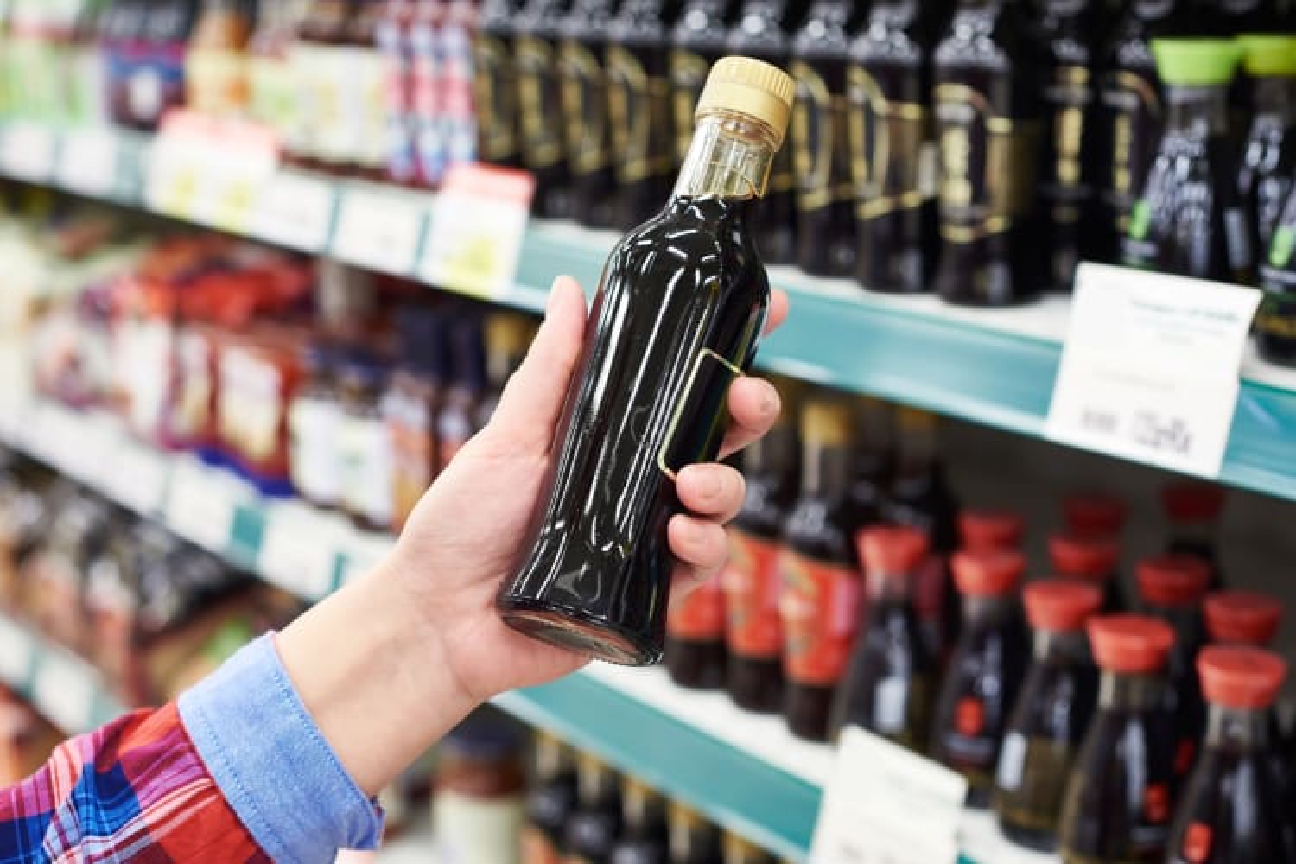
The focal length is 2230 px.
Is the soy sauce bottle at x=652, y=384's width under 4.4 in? Yes
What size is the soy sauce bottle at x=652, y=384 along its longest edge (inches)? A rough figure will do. About 9 in.
